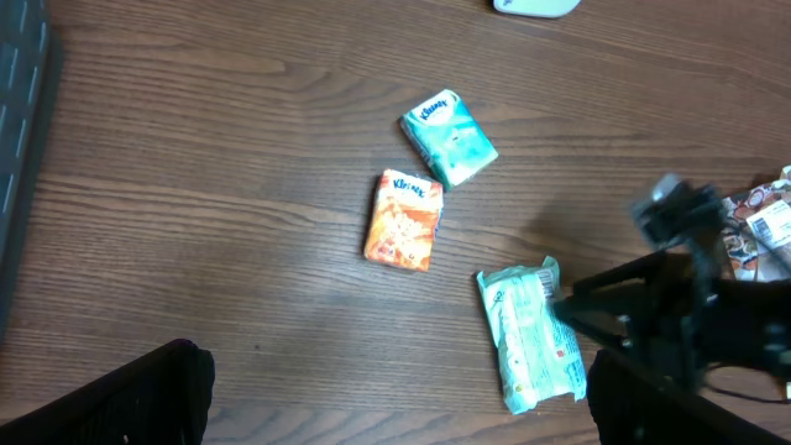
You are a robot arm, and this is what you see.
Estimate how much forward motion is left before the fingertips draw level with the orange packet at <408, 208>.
about 0.221 m
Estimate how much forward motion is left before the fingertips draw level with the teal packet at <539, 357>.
about 0.184 m
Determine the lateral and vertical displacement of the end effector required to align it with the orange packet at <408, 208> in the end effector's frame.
right 0.009 m, down 0.057 m
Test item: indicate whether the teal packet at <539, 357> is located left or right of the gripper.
right
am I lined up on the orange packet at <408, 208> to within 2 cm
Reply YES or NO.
NO
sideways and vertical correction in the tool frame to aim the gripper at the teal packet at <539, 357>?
right 0.121 m, down 0.179 m
